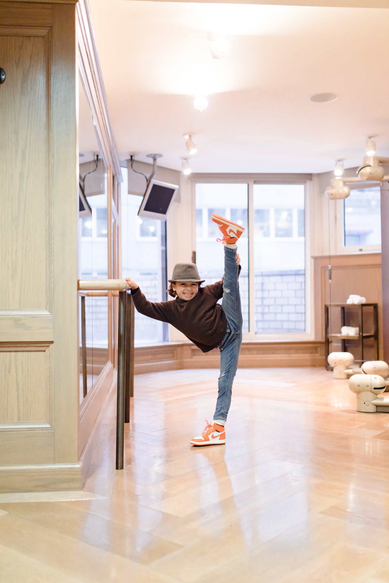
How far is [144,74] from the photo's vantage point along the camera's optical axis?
12.4ft

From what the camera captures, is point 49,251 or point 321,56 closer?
point 49,251

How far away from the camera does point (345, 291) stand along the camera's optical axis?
6.56 metres

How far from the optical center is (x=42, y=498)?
2.12 metres

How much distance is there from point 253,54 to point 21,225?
82.8 inches

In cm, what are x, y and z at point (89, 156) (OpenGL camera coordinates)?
(-59, 76, -298)

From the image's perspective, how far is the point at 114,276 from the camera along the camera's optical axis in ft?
17.8

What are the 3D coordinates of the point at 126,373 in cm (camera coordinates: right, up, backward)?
(-39, -47, -307)

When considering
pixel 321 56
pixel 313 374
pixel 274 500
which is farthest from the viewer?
pixel 313 374

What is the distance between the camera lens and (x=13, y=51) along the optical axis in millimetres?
2252

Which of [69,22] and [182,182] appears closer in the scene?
[69,22]

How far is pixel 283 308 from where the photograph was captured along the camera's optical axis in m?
6.98

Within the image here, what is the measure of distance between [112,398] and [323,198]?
3.95 m

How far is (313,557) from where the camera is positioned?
159 cm

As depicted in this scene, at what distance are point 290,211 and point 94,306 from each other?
14.1 feet

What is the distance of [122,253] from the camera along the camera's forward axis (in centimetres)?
634

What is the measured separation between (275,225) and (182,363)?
85.4 inches

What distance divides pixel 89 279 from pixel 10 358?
95cm

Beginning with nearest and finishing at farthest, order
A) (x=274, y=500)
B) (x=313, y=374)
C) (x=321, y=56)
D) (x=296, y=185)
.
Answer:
(x=274, y=500) < (x=321, y=56) < (x=313, y=374) < (x=296, y=185)

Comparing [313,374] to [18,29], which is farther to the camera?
[313,374]

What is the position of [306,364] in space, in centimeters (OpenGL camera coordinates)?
(139, -91, -665)

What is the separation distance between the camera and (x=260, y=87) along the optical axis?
13.2 feet

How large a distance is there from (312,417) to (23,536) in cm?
235
